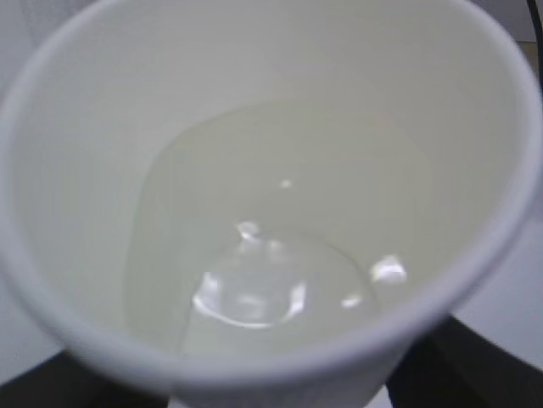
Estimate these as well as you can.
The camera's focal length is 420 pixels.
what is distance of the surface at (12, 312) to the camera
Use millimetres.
284
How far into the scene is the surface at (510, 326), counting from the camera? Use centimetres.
25.1
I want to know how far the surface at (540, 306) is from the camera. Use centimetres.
25.8
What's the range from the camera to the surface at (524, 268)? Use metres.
0.277
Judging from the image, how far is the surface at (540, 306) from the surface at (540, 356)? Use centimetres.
3.4
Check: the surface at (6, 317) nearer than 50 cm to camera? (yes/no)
Yes.
